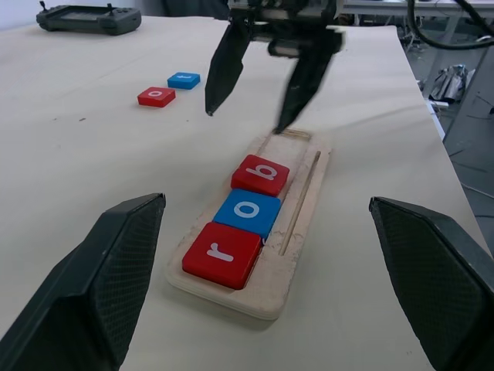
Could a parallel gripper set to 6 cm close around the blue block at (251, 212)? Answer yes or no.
Yes
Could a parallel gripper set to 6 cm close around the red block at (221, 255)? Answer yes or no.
Yes
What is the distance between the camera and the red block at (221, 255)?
Approximately 16.4 cm
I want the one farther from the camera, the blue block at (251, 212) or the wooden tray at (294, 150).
The wooden tray
